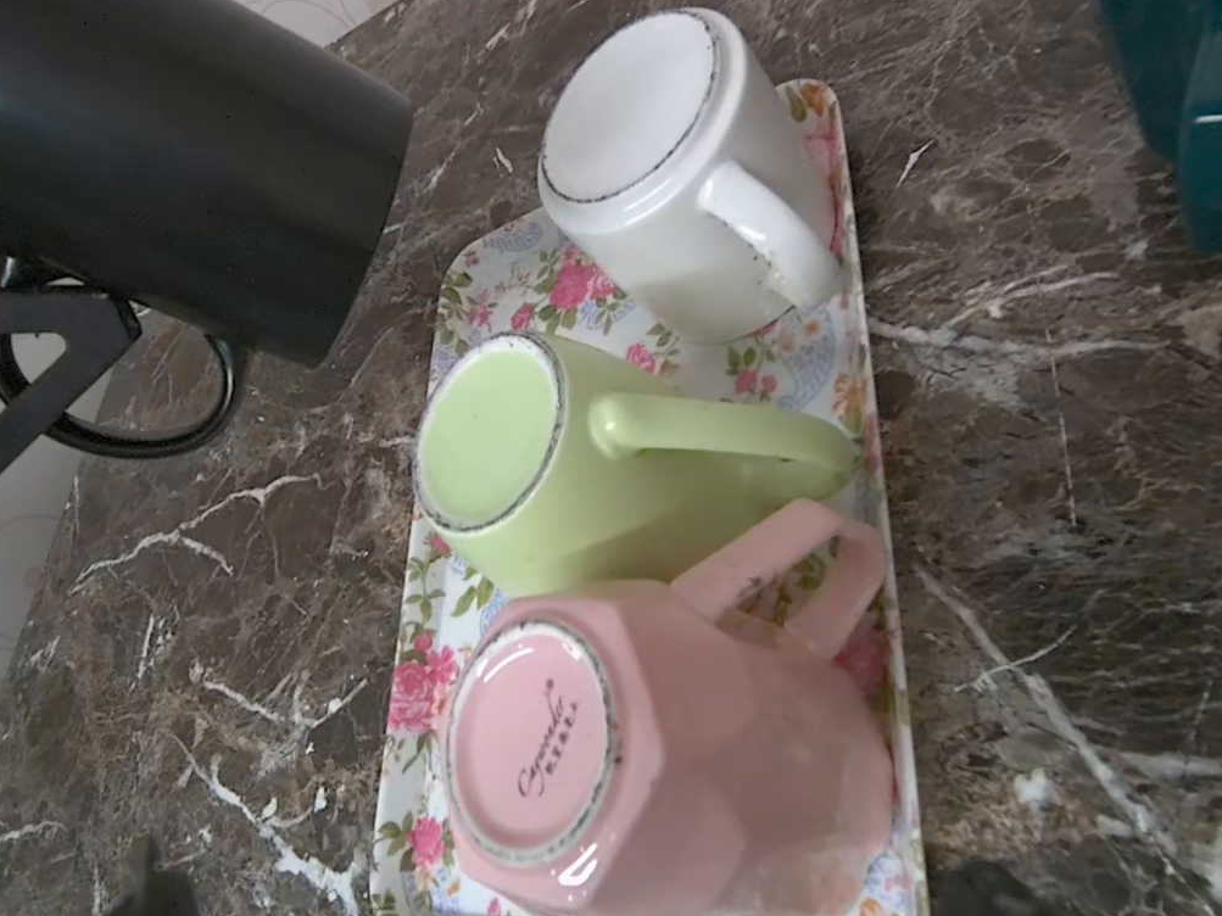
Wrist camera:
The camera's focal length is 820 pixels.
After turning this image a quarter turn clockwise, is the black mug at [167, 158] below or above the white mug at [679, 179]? Above
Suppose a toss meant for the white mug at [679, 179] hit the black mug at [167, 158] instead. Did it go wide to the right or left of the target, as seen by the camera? Left
